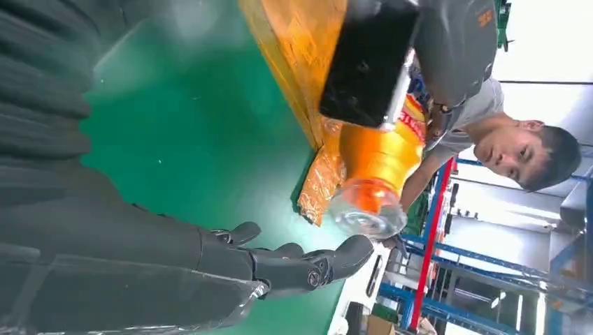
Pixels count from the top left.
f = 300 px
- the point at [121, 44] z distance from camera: 227 mm
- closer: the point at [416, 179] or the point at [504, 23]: the point at [416, 179]
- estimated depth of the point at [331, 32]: 478 mm
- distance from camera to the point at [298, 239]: 563 mm
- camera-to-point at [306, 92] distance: 468 mm
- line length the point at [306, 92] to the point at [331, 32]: 107 mm
